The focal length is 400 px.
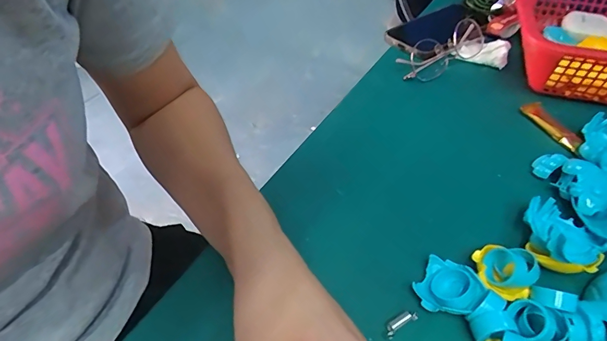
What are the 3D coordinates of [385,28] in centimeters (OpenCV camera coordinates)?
(41.0, -71.3, 199.3)

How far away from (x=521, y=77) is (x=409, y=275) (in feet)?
0.99

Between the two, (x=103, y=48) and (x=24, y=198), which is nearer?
(x=24, y=198)

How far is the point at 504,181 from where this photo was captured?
0.35m

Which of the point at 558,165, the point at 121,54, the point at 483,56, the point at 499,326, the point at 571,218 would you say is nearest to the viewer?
the point at 499,326

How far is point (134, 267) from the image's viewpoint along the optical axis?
347 millimetres

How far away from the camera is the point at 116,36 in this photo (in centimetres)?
25.1

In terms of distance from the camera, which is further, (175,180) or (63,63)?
(175,180)

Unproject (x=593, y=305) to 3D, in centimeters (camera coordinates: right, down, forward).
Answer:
(17.7, 8.2, 24.2)

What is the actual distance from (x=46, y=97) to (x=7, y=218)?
6.0 centimetres

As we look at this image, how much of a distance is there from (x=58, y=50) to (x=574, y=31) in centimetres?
52.1

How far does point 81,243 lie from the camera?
300 millimetres

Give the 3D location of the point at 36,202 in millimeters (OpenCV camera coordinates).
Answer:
(-133, 16, 198)

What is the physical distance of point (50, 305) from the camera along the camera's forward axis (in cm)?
27.8

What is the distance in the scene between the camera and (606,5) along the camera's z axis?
49.7cm

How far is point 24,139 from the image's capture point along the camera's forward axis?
183 millimetres

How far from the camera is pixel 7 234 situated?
0.19 meters

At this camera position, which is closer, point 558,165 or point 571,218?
point 571,218

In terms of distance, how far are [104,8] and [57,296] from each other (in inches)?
7.85

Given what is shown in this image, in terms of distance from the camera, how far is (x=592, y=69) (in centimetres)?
37.1

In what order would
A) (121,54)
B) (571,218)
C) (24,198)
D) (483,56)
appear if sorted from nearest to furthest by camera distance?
(24,198)
(121,54)
(571,218)
(483,56)

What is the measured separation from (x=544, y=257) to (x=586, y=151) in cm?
14.3

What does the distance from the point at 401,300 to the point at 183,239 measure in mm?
262
